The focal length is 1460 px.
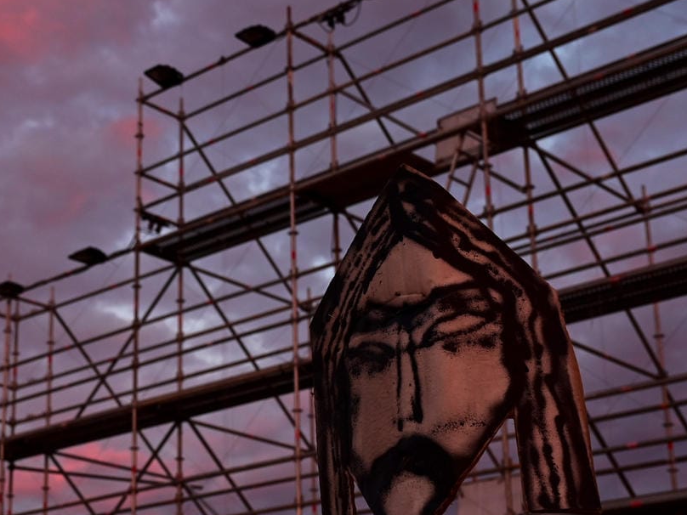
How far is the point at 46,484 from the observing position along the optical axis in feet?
82.7

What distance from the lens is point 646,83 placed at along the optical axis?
60.9 feet

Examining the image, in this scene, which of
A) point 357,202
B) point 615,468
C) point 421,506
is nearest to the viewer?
point 421,506

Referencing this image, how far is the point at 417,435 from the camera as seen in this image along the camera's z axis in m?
2.14

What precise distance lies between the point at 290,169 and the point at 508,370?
65.5 feet

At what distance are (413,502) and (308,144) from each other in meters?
20.1

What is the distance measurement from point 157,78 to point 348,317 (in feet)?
73.9

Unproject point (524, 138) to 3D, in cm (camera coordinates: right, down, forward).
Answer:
(239, -160, 1987)

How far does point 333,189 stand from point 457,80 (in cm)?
280

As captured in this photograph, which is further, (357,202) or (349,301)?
(357,202)

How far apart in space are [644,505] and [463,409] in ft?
49.5

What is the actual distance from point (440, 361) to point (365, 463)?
7.6 inches

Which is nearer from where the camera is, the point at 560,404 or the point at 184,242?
the point at 560,404

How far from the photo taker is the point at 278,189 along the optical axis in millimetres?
22190

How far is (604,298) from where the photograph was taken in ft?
59.9

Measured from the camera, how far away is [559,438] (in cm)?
218

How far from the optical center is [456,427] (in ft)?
6.97

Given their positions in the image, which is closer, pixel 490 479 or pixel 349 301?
pixel 349 301

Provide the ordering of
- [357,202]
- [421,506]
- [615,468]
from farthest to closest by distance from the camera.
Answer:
[357,202] > [615,468] > [421,506]

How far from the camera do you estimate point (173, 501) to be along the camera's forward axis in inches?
912

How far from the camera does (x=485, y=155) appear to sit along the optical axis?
61.4ft

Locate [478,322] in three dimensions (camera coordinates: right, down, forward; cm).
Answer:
(20, 10, 219)

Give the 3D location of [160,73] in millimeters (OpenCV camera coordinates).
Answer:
(-3074, -3103, 24375)
